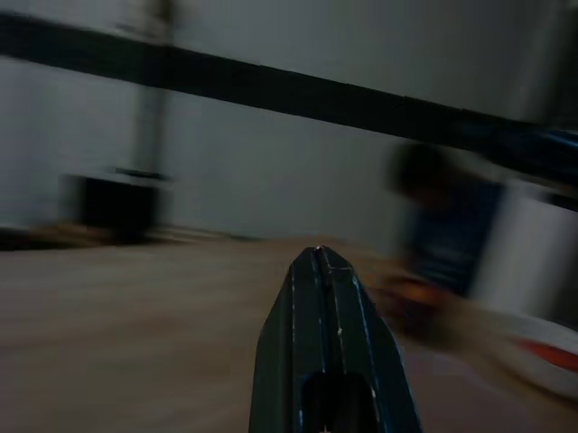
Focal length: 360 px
Q1. What's the camera depth reading for the surface at (352, 280)?
A1. 84mm.

Q2. Tell me the distance from the viewpoint to the surface at (313, 343).
A2. 69mm.

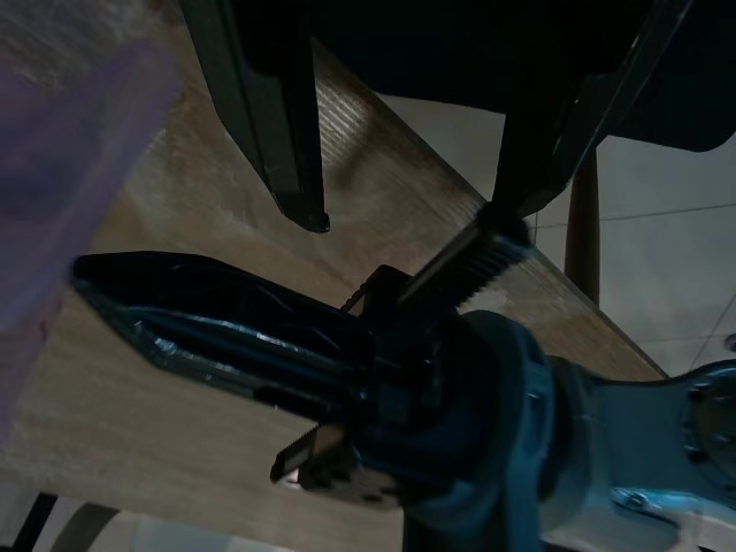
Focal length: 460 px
Q3. What's the camera depth reading for the surface at (176, 115)?
A3. 173mm.

Q4. Tell me the distance from the viewpoint to the surface at (304, 251).
A4. 225mm.

